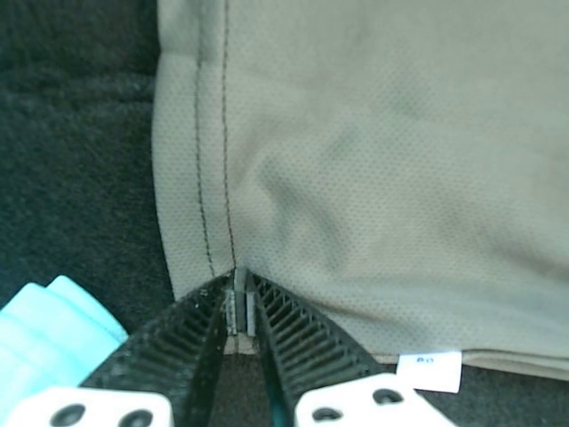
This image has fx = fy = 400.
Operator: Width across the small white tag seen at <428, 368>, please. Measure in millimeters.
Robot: 14
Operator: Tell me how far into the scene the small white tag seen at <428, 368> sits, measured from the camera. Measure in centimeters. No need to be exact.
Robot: 15
